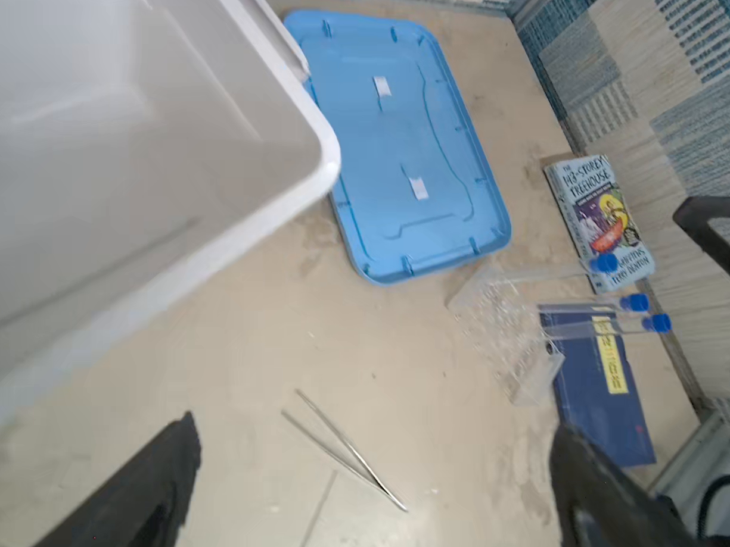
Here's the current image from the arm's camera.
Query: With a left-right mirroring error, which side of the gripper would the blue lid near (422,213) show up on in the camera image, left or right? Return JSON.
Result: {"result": "left"}
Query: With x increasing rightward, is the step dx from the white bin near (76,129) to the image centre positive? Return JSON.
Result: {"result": "yes"}
